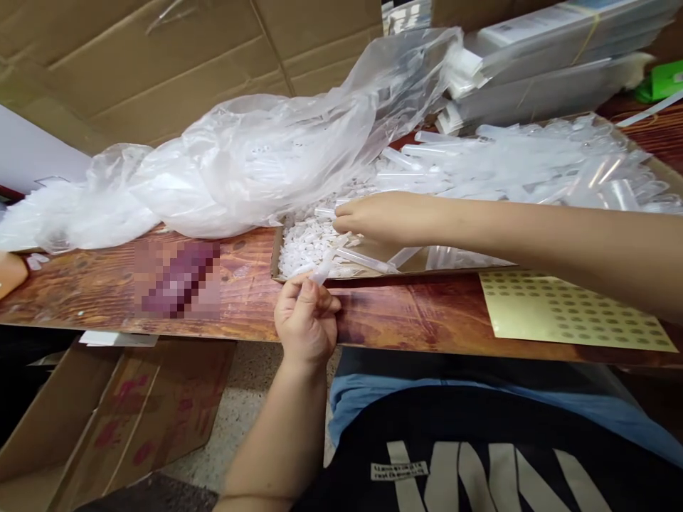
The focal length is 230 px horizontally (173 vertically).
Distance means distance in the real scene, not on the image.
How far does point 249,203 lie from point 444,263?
0.893 ft

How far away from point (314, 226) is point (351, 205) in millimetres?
131

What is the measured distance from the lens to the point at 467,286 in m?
0.284

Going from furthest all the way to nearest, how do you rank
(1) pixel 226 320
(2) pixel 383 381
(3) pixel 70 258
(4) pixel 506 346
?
(3) pixel 70 258
(2) pixel 383 381
(1) pixel 226 320
(4) pixel 506 346

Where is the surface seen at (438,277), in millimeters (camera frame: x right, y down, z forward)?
(116, 34, 294)

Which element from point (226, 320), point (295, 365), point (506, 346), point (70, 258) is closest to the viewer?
point (295, 365)

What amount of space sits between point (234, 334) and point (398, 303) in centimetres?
22.6

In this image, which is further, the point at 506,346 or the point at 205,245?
the point at 205,245

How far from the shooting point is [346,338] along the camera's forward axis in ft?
0.885

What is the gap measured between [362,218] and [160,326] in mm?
378

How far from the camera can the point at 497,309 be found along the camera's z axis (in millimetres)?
264

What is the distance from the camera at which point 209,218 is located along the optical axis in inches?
13.49

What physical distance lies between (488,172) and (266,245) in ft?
1.094

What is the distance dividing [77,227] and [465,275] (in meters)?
0.753

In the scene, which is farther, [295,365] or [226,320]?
[226,320]

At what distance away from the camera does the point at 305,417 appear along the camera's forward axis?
23.1 centimetres

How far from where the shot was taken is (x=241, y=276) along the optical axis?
348mm

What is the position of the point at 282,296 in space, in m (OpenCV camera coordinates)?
(-0.065, 0.059, 0.244)

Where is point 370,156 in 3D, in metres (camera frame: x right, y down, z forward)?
(0.043, -0.203, 0.364)

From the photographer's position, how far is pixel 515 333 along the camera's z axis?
0.814ft

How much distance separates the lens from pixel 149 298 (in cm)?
37.8

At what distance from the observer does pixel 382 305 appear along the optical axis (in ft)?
0.933
